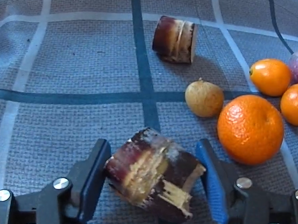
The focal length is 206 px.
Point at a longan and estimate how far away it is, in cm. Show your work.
Position in the image: (204, 98)
Edges: (196, 115), (210, 82)
Apparent size = √((210 − 196)² + (115 − 82)²) = 36 px
Physical size ≈ 2.6 cm
Depth = focal length × physical size ÷ apparent size = 206 × 2.6 ÷ 36 = 14.9 cm
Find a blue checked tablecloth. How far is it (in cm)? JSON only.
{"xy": [57, 70], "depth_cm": 16.0}
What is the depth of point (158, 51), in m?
0.18
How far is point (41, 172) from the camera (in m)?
0.10
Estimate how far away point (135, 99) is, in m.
0.15
